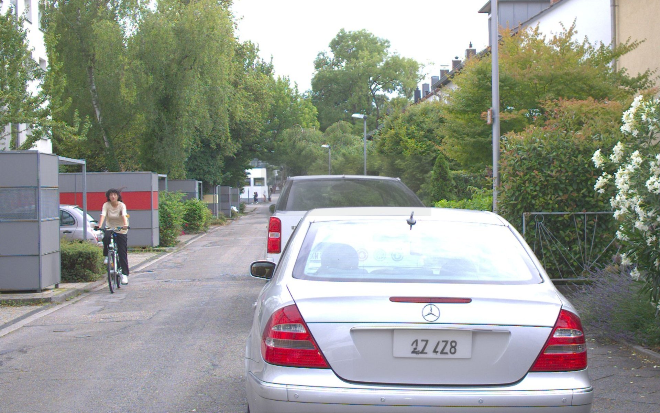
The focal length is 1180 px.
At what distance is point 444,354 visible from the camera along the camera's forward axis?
547 cm

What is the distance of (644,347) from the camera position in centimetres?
1037

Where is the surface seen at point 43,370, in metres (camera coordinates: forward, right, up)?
(10.64, -2.57, -1.51)

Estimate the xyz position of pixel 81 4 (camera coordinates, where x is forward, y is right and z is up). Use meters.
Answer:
(50.17, -10.49, 8.37)

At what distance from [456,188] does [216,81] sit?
2704 cm

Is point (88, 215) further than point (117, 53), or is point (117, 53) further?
point (117, 53)

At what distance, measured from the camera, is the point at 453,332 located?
5464 millimetres

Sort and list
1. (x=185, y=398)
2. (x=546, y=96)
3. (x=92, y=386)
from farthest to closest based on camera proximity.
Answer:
1. (x=546, y=96)
2. (x=92, y=386)
3. (x=185, y=398)

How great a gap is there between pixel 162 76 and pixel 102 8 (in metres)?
4.51

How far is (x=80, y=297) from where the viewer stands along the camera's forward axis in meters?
18.7

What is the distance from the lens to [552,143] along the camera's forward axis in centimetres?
1526

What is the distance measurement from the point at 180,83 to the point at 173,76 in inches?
69.2

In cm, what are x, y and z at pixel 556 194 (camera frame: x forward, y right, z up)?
(1509, 293, 9)

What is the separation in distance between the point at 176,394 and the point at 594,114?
10.6 m

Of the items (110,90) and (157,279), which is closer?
(157,279)

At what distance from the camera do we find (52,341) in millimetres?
12845

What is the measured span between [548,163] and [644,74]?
29.4 ft

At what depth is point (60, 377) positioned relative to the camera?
1010 cm

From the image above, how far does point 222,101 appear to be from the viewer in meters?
51.6

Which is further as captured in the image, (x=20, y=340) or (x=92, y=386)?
(x=20, y=340)

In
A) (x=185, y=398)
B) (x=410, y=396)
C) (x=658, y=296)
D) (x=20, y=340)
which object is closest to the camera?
(x=410, y=396)

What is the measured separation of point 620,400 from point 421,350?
3.31 m

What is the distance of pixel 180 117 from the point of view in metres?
51.4
